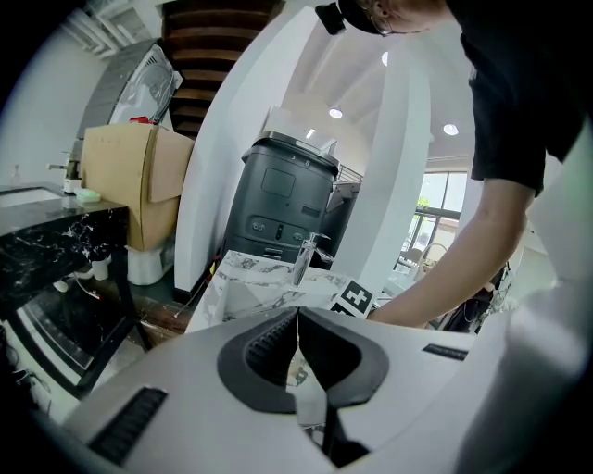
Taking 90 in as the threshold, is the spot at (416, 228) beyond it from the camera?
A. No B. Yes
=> B
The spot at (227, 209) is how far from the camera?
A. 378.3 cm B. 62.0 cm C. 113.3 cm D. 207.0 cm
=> C
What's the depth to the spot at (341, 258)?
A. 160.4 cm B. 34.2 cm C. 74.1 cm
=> C
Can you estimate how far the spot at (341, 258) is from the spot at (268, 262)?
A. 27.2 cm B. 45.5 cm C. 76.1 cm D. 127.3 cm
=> B
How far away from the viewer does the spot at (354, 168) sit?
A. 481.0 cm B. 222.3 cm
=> A
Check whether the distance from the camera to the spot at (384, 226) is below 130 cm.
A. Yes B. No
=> A
